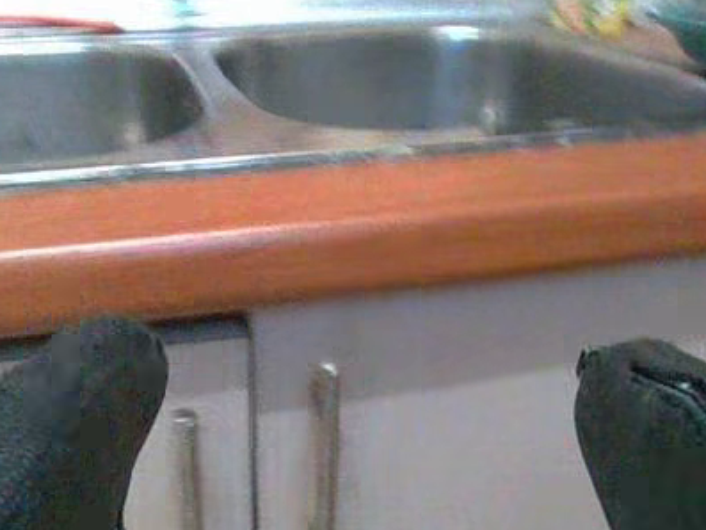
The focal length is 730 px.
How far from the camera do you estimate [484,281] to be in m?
0.33

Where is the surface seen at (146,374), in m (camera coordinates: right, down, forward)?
(-0.027, 0.015, 0.092)

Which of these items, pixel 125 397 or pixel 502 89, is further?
pixel 502 89

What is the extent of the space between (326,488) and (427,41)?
54.4 centimetres

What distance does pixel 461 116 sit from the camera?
79.1 cm

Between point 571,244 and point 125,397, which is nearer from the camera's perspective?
point 125,397

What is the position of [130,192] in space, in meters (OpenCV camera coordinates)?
(-0.094, -0.030, 0.301)

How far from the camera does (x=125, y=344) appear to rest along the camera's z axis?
89 millimetres

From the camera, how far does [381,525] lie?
39.1 cm

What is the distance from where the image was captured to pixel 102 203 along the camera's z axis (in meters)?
0.29

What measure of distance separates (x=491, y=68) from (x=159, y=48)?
1.112ft

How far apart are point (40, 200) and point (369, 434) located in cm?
19.0

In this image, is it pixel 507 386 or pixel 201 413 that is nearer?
pixel 201 413

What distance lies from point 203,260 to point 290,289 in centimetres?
3.7

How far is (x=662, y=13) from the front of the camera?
0.54 meters

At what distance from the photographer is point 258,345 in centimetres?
30.7

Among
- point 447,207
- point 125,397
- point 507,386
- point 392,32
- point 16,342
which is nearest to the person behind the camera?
point 125,397

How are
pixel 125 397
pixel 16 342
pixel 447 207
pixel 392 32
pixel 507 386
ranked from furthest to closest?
pixel 392 32 → pixel 507 386 → pixel 447 207 → pixel 16 342 → pixel 125 397

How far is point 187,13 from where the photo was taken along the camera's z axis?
754 millimetres

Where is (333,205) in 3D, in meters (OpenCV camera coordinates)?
(-0.008, -0.024, 0.298)

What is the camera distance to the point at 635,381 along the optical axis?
87 mm

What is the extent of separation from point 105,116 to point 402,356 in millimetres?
460

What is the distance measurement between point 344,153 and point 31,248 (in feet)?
0.51
